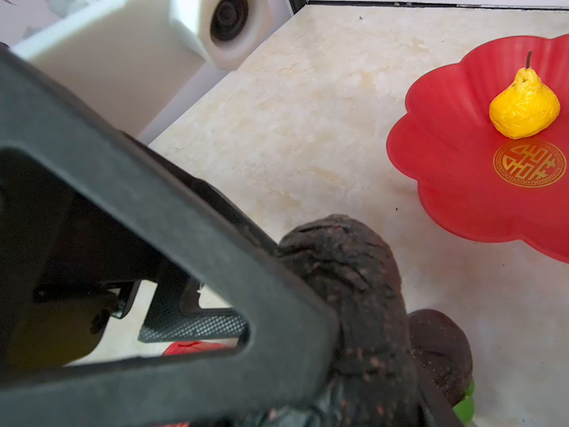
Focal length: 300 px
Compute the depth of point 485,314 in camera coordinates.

22 centimetres

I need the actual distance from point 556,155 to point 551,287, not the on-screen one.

13 centimetres

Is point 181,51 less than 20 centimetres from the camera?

yes

